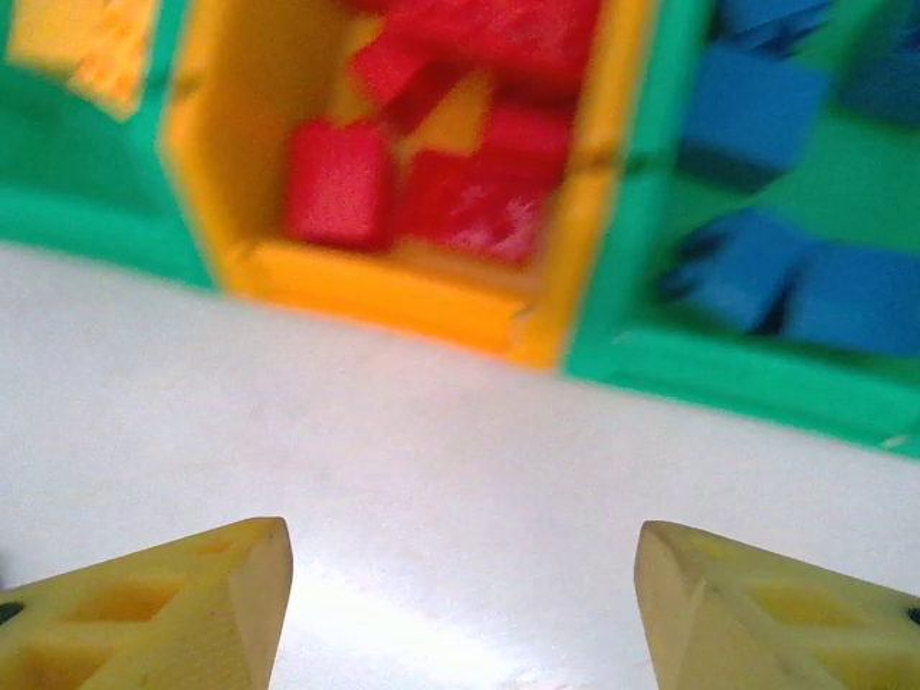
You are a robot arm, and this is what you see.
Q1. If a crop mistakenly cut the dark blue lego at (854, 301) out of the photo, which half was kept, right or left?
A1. Left

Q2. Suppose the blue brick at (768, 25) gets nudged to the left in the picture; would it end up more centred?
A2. Yes

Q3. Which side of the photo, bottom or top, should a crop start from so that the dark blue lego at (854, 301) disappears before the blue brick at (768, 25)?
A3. Bottom

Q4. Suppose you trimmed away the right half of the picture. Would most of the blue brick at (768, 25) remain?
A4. No

